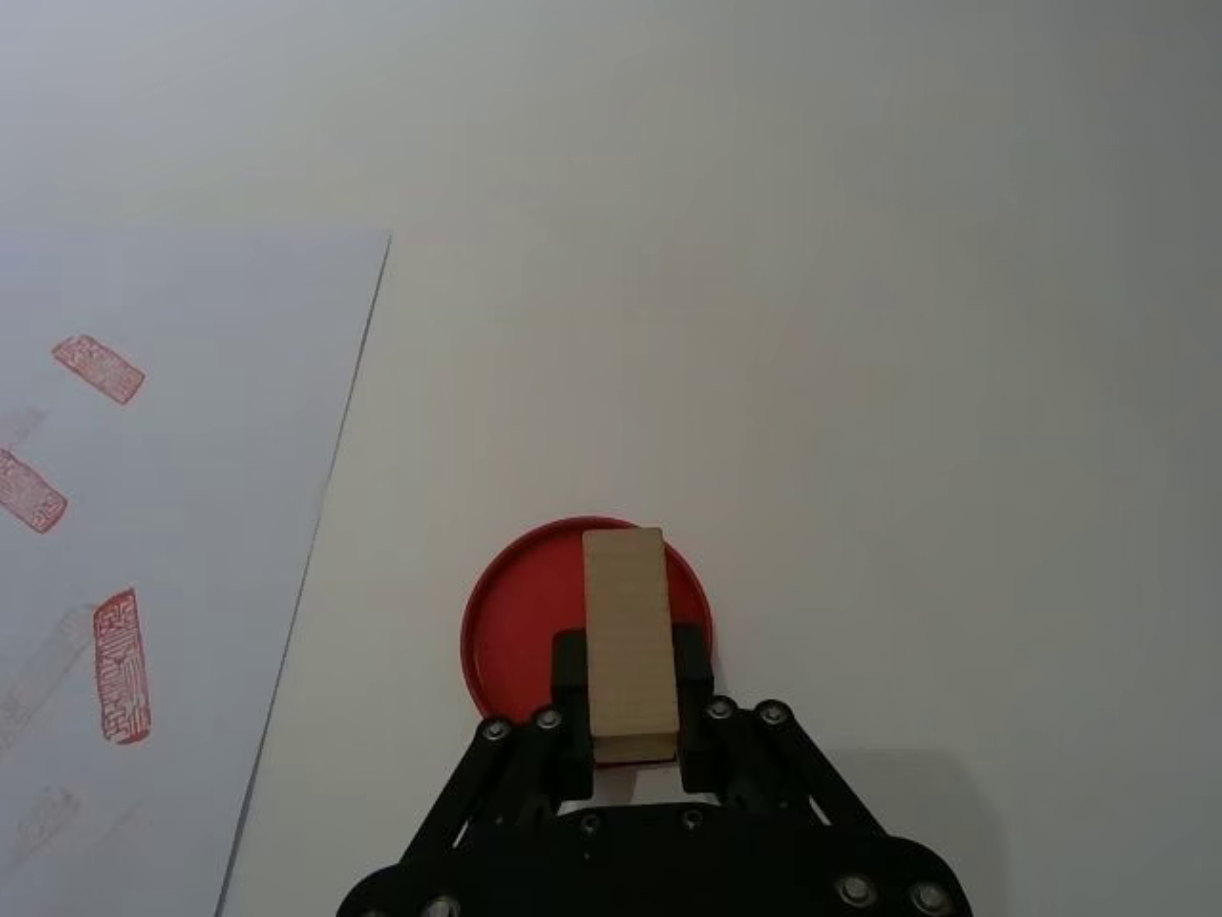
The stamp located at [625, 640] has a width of 1.8cm.
